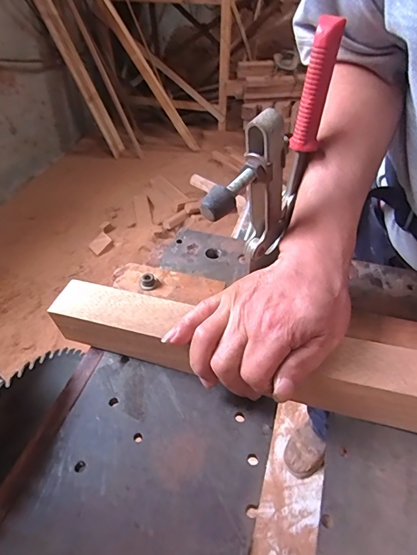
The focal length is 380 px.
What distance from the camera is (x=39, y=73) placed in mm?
1936

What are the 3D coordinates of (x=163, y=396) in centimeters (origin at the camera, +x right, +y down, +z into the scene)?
(-3.8, 10.1, 32.5)

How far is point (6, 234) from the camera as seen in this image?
5.866 ft

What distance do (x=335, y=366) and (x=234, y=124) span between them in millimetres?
2303

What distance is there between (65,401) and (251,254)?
20.2cm

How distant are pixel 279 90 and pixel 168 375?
2053mm

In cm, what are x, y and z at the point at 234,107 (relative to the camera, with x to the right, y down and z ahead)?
(15.5, -101.4, 228.3)

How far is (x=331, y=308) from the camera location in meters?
0.277

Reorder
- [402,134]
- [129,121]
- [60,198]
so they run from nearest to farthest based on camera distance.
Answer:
[402,134] → [60,198] → [129,121]

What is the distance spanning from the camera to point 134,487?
275 mm

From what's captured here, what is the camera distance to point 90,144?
2.350m

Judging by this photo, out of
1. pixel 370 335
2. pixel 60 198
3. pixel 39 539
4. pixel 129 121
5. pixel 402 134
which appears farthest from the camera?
pixel 129 121

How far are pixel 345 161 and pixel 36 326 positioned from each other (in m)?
1.324

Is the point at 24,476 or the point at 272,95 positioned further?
the point at 272,95

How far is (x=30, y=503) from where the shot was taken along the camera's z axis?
0.269 metres

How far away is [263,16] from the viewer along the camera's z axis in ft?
7.320

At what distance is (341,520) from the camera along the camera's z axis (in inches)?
10.19

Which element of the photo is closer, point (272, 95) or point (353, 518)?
point (353, 518)

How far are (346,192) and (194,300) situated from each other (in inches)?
6.24

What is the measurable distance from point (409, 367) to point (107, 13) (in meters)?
2.178

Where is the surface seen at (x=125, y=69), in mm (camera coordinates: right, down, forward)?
(-519, -1310, 2418)

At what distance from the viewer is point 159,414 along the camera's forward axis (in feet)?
1.027

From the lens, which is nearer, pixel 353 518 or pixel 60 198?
pixel 353 518
